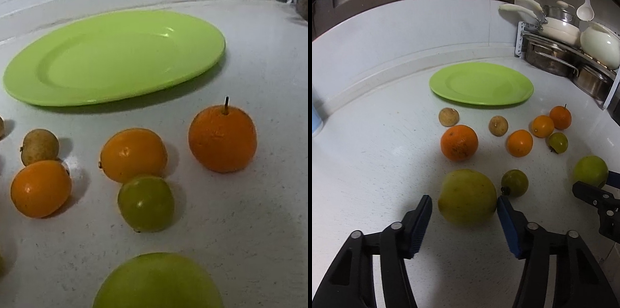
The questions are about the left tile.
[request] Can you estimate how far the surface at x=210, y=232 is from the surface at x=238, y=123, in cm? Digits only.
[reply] 6.3
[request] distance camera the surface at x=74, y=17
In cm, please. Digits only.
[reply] 45.8
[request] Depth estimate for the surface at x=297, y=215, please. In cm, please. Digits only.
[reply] 16.3
